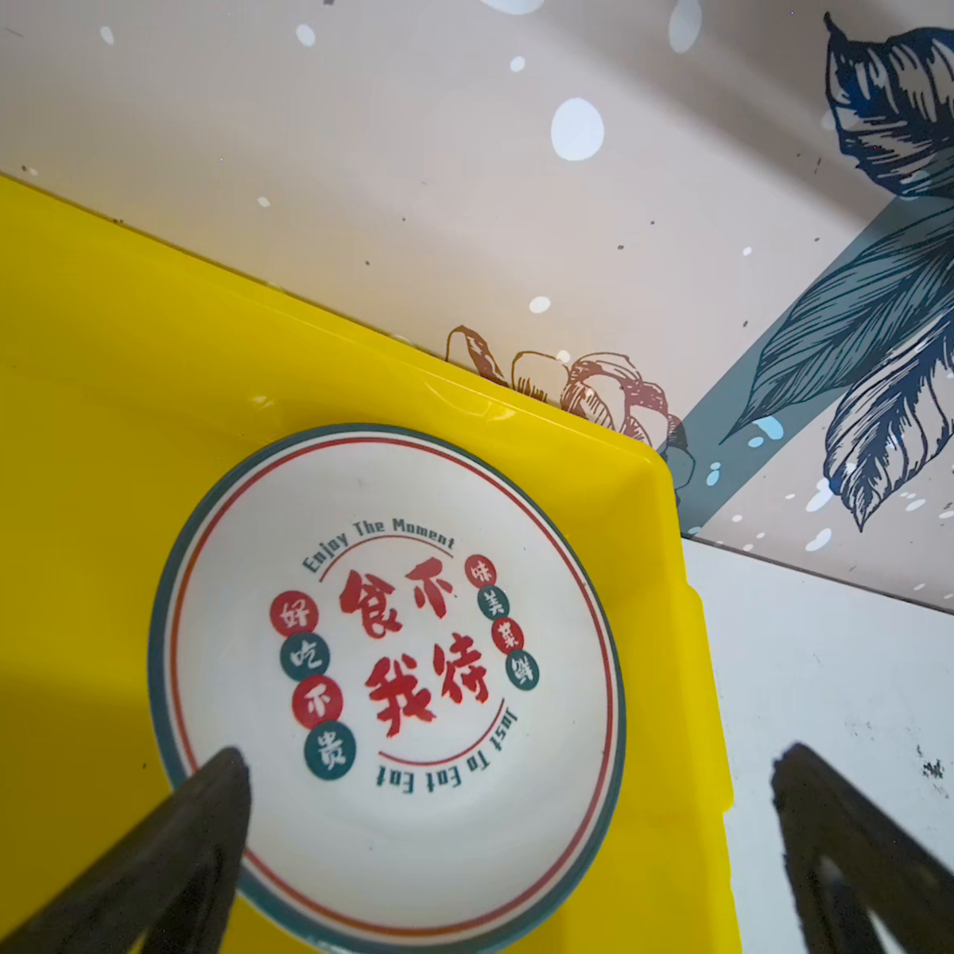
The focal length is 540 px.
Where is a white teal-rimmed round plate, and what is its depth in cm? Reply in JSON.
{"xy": [378, 637], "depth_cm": 22.7}
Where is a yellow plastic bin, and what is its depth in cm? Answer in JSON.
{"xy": [17, 375], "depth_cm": 26.2}
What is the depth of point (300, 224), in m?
0.256
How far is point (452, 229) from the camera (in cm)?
26.0
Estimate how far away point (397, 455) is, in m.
0.272
